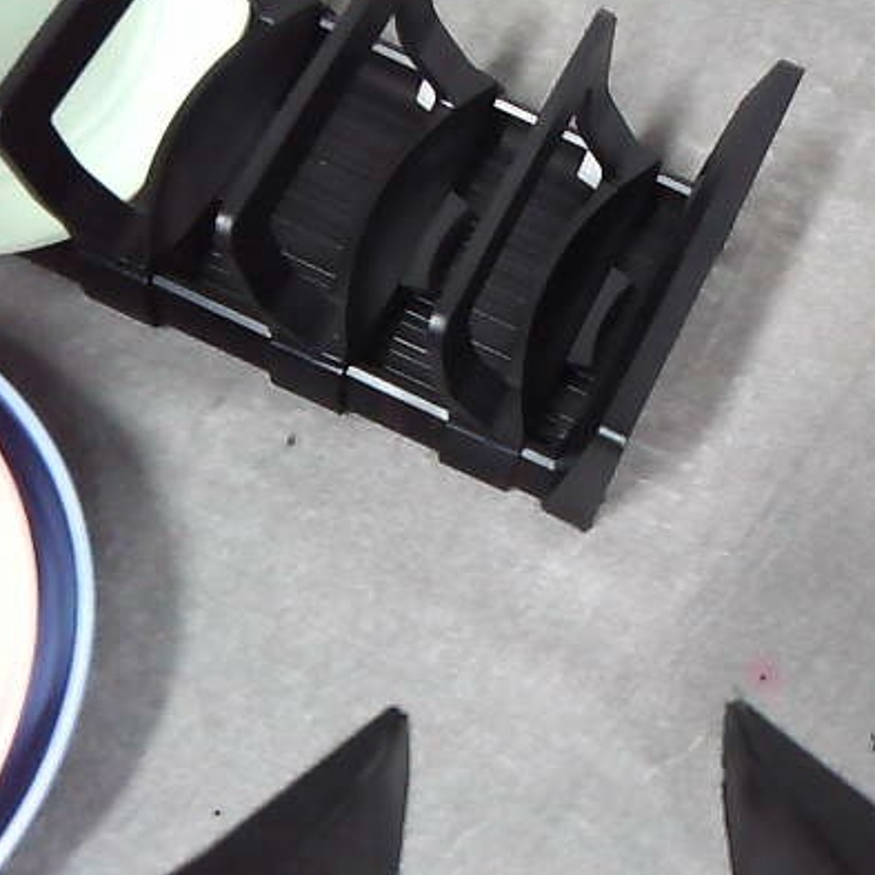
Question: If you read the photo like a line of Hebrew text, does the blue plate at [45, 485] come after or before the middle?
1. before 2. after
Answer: 2

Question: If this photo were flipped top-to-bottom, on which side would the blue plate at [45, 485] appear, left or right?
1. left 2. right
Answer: 1

